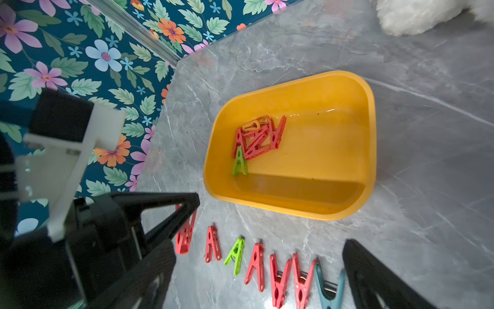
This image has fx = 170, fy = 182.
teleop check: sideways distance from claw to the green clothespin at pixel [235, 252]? With respect to the gripper tips, the lateral displacement of the green clothespin at pixel [235, 252] is 3.1 cm left.
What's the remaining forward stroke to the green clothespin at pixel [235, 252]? The axial distance from the jaws to the green clothespin at pixel [235, 252] is 12.1 cm.
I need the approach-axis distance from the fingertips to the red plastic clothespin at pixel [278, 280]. The red plastic clothespin at pixel [278, 280] lies ahead of the gripper tips, along the gripper axis, by 7.4 cm.
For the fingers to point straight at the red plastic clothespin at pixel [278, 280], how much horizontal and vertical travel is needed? The horizontal and vertical correction to target the red plastic clothespin at pixel [278, 280] is 3.2 cm right and 16.4 cm down.
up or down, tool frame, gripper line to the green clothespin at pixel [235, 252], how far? Aligning the fingers with the green clothespin at pixel [235, 252], as seen in the wrist camera, takes a vertical move of 17.7 cm down.
